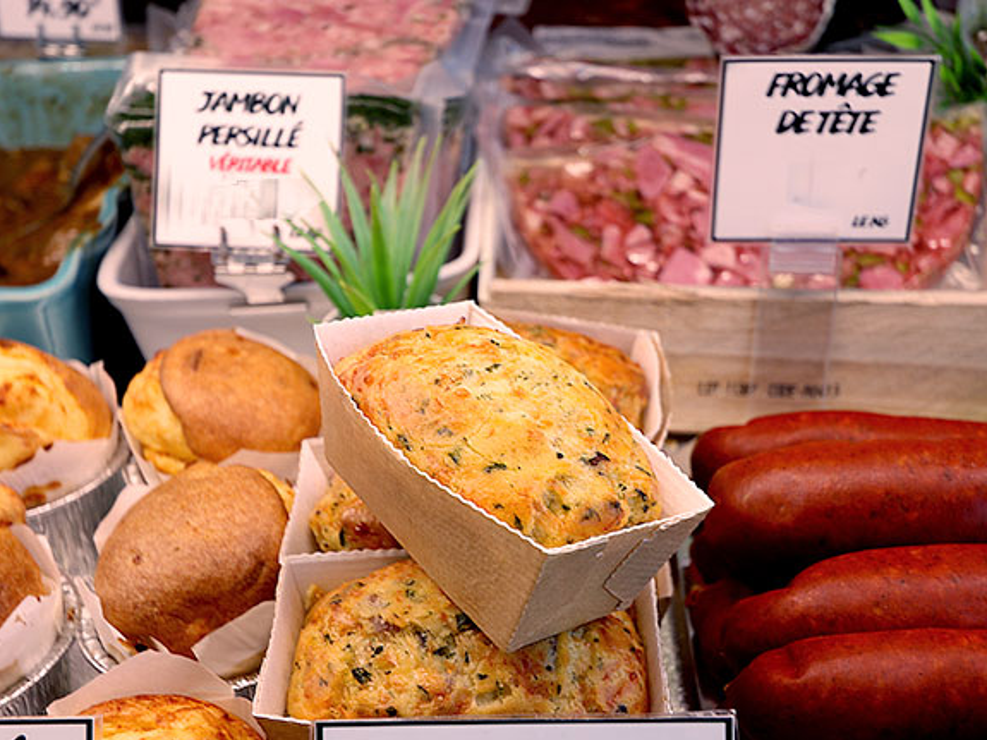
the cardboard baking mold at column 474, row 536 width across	7.4 centimeters.
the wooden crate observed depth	73.3 centimeters.
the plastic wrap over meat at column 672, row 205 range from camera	78.6 centimeters.
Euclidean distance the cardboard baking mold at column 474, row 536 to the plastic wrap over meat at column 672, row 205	33.7 centimeters.
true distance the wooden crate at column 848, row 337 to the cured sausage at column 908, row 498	18.2 centimeters.
